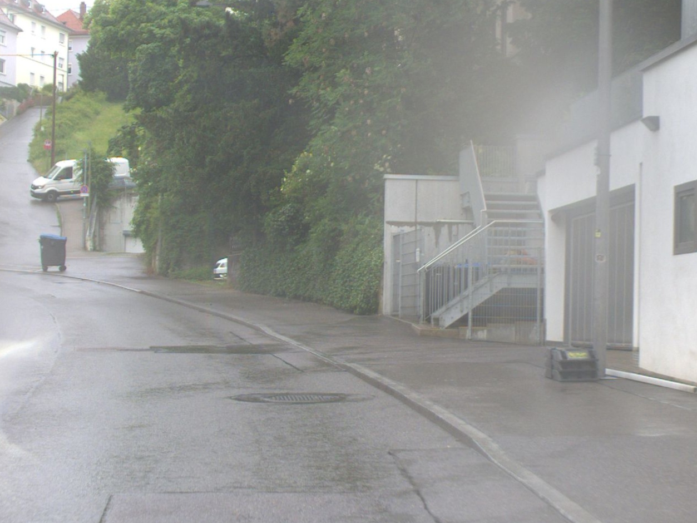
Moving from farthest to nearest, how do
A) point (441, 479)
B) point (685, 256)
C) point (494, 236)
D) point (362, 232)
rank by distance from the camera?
point (362, 232) → point (494, 236) → point (685, 256) → point (441, 479)

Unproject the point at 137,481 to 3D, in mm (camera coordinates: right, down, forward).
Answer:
(-1381, 1426, 12430)

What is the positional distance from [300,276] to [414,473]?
117ft

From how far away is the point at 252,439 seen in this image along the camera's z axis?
15303 millimetres

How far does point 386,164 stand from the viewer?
130 ft

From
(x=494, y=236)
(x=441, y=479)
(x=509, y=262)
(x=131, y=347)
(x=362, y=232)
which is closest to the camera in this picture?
(x=441, y=479)

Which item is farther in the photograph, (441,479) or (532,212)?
(532,212)

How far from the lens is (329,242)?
4298cm

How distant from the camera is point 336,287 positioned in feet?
146

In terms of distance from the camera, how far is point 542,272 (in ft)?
116

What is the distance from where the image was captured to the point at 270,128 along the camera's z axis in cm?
5031

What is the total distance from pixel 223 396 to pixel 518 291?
1422cm

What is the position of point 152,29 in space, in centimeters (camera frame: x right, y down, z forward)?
(-684, -804, 6659)

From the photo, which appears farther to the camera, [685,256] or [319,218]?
[319,218]

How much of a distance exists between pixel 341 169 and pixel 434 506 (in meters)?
33.4

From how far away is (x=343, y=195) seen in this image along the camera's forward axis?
47.3m

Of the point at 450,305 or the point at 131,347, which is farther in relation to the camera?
the point at 450,305

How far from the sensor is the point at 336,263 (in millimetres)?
43805

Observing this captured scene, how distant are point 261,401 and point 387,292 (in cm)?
1985

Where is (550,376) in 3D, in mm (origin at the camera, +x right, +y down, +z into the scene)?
(2249, 1274, 21176)

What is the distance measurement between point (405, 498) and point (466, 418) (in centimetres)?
455

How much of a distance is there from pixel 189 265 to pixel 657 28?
100 ft

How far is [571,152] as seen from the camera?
38.4 meters
